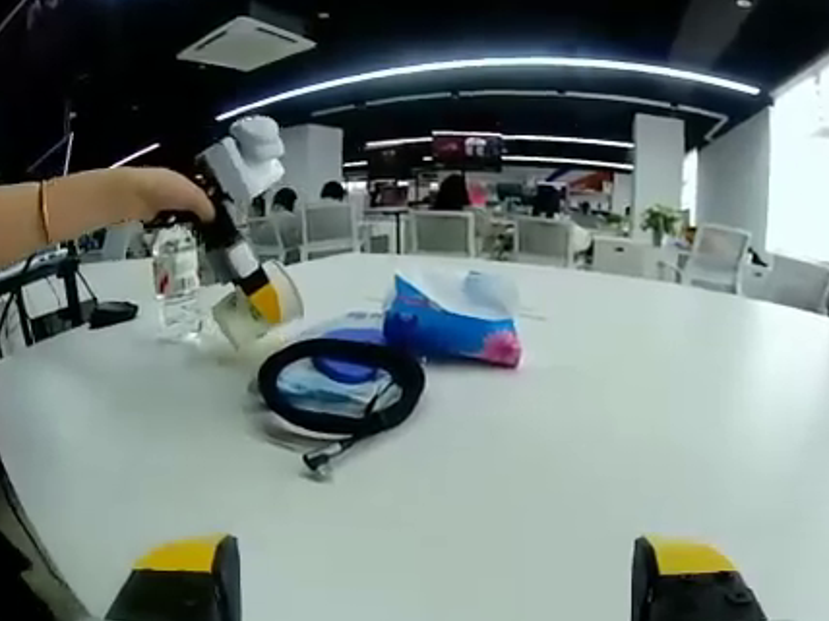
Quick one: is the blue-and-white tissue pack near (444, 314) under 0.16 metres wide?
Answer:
Yes
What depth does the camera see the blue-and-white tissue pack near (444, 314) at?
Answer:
It's roughly 39 centimetres from the lens.
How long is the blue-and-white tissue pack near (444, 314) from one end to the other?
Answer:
12 centimetres end to end.
